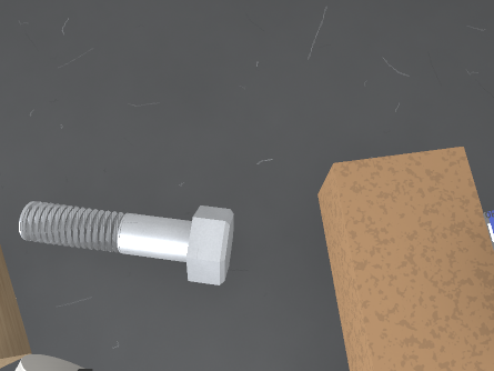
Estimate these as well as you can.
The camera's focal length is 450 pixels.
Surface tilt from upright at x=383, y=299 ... 90°
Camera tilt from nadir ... 16°
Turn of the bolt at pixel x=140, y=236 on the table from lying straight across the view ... 7°
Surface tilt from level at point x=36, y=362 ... 90°
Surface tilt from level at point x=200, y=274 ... 60°
